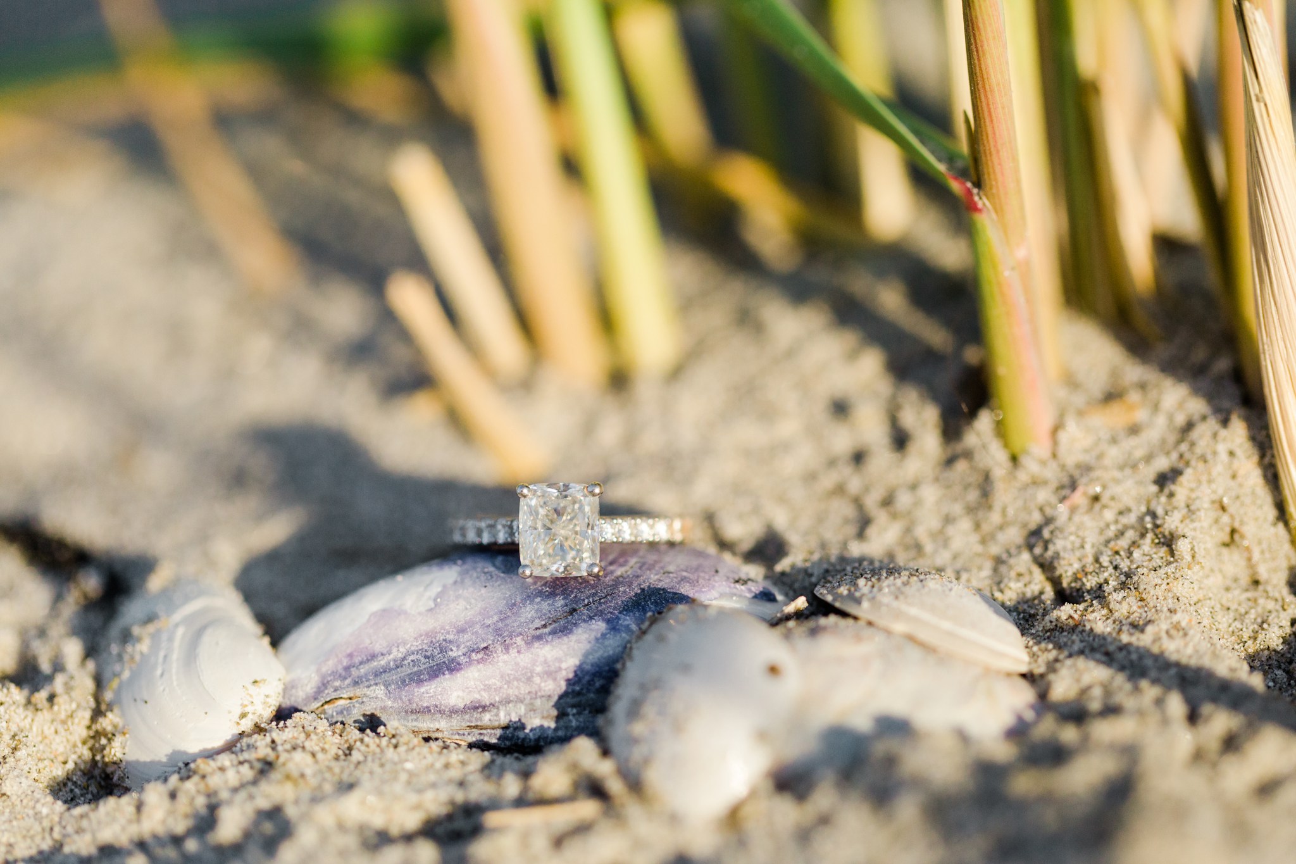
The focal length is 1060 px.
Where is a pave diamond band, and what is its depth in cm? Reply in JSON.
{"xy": [605, 532], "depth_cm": 9.7}
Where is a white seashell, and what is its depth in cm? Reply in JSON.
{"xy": [898, 685], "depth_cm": 8.0}
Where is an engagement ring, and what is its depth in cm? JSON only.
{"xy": [562, 530], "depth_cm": 9.6}
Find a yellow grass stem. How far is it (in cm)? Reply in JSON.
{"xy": [1120, 209], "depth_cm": 10.5}
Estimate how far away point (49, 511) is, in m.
0.127
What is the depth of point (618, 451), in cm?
12.5
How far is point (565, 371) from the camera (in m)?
0.136
